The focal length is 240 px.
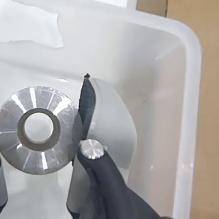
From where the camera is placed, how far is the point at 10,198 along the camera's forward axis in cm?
18.6

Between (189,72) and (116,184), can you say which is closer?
(116,184)

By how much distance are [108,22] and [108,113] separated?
0.063m

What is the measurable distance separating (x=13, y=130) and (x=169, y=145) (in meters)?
0.086

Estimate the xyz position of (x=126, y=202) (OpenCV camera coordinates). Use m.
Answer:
(0.005, 0.028, 0.077)

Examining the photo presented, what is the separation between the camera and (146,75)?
0.590ft

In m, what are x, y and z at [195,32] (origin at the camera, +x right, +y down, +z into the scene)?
(0.091, -0.082, 0.273)

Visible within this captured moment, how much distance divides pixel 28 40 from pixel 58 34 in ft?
0.090

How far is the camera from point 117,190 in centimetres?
7.9

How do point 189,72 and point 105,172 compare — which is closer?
point 105,172

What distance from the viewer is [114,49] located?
17.0cm

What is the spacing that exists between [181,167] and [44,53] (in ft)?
0.415

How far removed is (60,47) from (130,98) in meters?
0.070

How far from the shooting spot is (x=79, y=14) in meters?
0.133

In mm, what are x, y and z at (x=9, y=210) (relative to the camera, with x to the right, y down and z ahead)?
(-81, 84, 185)

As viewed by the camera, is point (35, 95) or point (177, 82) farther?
point (177, 82)

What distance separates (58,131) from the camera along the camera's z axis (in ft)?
0.363

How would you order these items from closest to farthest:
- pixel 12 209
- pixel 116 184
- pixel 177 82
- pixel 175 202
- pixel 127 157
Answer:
pixel 116 184 < pixel 127 157 < pixel 175 202 < pixel 177 82 < pixel 12 209

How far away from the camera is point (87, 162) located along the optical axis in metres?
0.087

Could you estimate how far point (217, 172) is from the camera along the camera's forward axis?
251mm

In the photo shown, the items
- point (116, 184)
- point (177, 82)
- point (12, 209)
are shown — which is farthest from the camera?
point (12, 209)

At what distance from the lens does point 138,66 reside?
184 mm

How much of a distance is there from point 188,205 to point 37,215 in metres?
0.124
